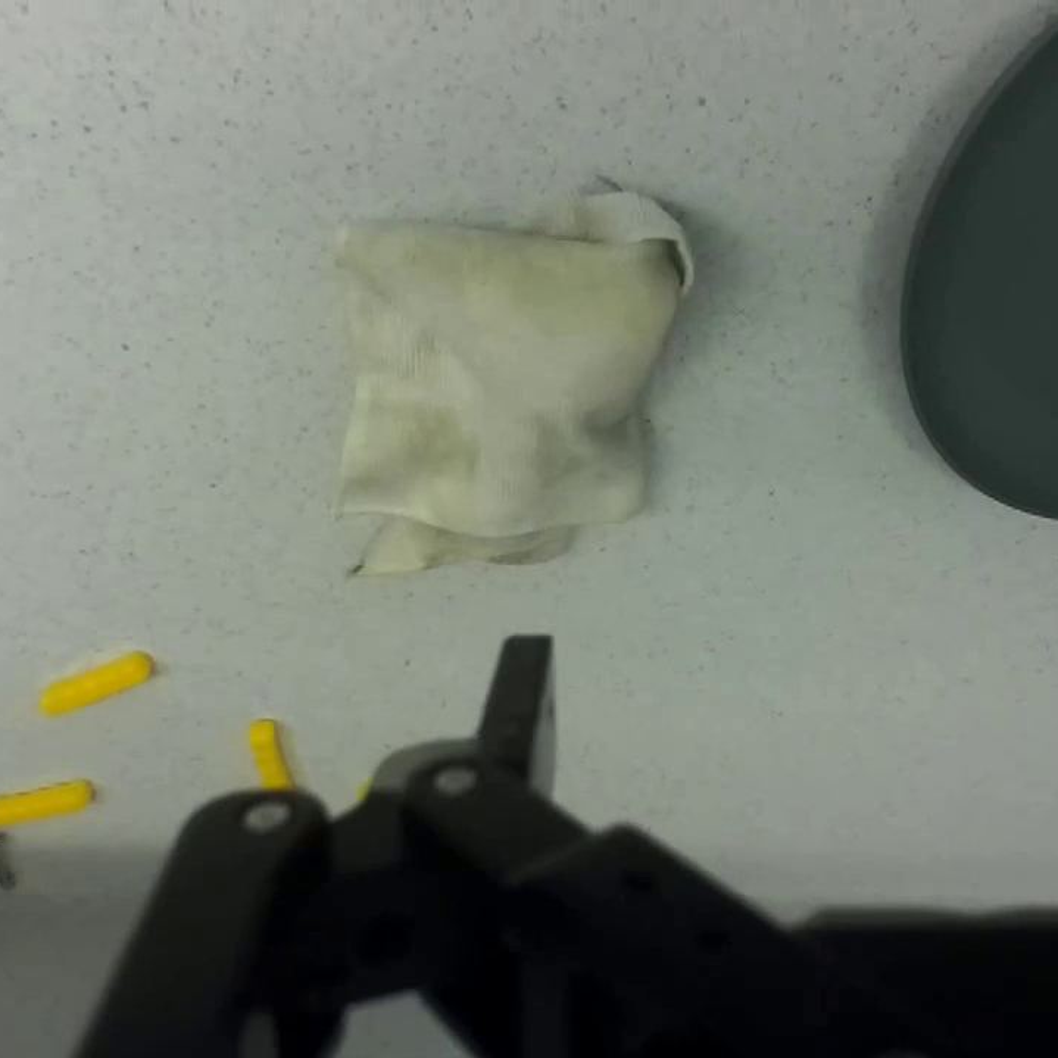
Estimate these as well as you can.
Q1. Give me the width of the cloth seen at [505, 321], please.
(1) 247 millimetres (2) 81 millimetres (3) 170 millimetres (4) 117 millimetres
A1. 4

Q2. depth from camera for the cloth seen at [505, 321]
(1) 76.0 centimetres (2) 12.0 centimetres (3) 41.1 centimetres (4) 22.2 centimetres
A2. 3

